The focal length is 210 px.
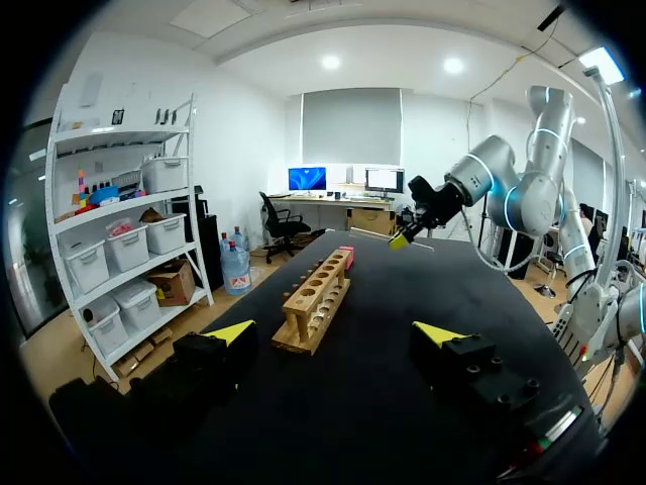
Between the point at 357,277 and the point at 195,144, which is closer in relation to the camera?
the point at 357,277

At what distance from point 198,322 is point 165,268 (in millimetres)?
496

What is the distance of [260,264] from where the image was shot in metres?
2.44

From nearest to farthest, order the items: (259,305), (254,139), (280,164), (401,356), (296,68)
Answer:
(401,356), (259,305), (296,68), (254,139), (280,164)

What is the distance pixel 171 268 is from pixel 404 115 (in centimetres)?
322.2

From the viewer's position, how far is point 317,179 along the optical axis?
2.87 m

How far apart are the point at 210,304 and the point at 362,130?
2.85 meters

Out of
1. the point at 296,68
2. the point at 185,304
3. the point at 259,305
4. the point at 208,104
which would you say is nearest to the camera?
the point at 259,305

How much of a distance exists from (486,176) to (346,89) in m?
3.12

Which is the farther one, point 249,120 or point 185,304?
point 249,120

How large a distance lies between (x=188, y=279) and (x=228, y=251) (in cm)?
46.6

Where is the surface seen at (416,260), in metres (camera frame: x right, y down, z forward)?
(0.275, 0.044, 0.664)

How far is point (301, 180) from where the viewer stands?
2.93m

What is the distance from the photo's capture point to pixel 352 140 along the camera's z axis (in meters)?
2.80

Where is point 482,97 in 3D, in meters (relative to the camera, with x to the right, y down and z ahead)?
(2.058, -2.048, 1.813)

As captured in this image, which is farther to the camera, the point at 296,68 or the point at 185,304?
the point at 296,68

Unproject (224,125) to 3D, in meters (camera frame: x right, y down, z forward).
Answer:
(-1.255, -1.402, 1.942)

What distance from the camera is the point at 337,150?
2.91 meters

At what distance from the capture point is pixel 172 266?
50.57 inches

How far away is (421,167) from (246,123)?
95.19 inches

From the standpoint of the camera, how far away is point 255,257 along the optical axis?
2.66 m

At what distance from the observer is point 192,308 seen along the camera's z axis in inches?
58.78

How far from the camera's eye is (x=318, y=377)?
24.3 cm
